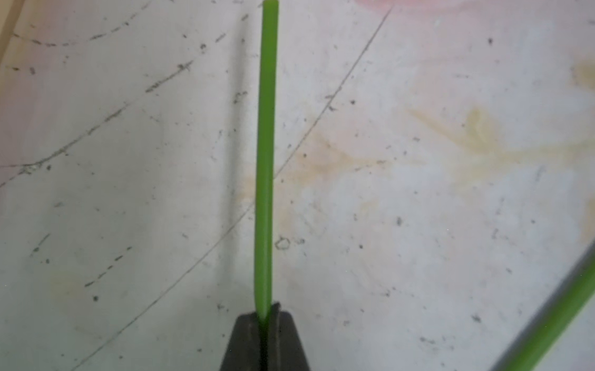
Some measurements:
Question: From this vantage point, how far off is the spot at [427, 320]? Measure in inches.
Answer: Roughly 4.7 inches from the viewpoint.

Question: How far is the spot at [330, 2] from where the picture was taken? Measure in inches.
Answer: 5.0 inches or so.

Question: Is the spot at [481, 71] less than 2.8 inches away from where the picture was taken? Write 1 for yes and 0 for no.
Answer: 0

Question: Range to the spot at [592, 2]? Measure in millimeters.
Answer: Close to 122 millimeters.

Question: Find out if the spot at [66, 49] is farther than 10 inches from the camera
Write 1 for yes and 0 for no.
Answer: 0

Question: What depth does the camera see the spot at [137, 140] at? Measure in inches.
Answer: Estimated at 5.1 inches.

